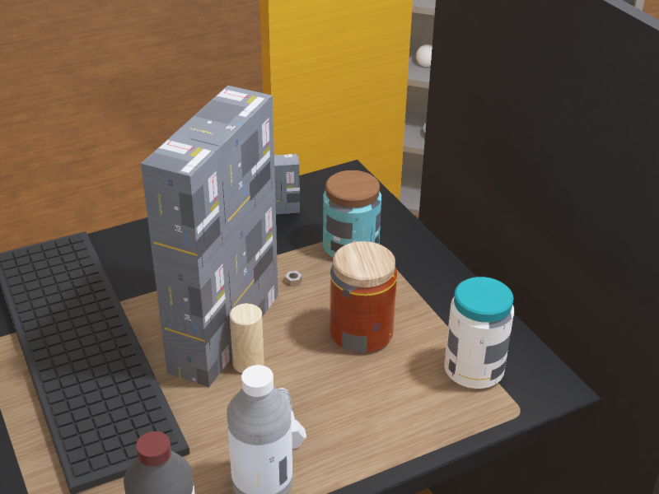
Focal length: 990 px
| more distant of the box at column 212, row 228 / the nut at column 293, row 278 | The nut |
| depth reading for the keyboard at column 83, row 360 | 1162 mm |
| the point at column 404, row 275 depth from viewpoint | 1322 mm |
